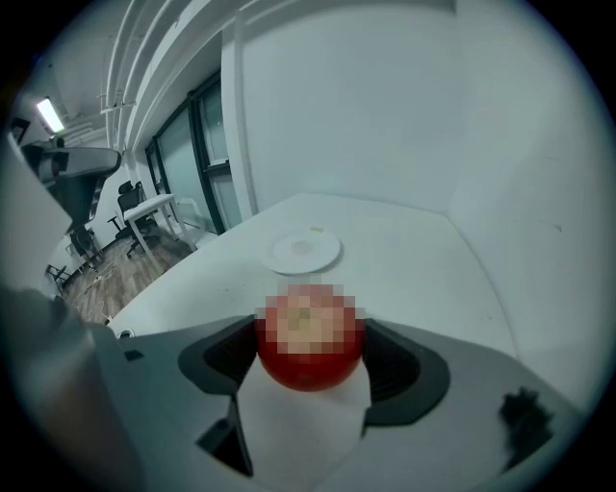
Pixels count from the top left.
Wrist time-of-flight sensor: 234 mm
Operator: please estimate depth for the apple near (x=311, y=370)
Robot: 63 millimeters.
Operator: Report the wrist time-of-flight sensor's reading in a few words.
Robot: 234 mm
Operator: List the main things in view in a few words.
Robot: Red round object, white plate, white tables, office chairs, gripper
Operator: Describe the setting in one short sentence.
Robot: A white table stands against white walls in an office-like room.
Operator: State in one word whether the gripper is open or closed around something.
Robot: Closed
